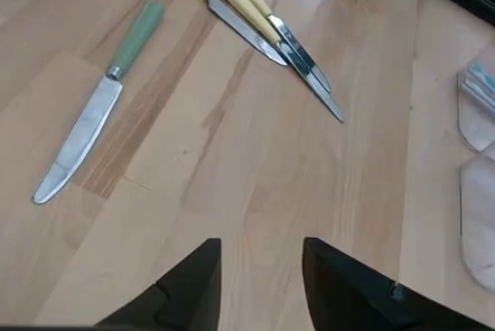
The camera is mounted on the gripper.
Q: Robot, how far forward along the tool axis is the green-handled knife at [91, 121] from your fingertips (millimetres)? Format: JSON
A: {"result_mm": 169}
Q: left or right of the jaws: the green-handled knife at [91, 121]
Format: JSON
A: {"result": "left"}
